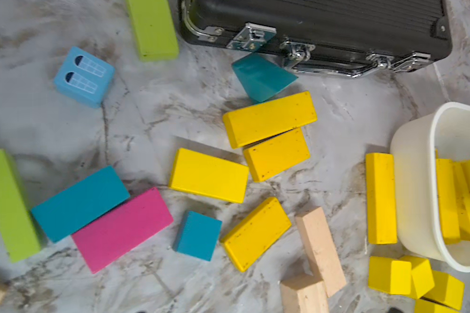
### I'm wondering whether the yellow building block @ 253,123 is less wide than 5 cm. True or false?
True

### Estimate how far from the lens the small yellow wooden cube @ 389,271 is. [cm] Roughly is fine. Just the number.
31

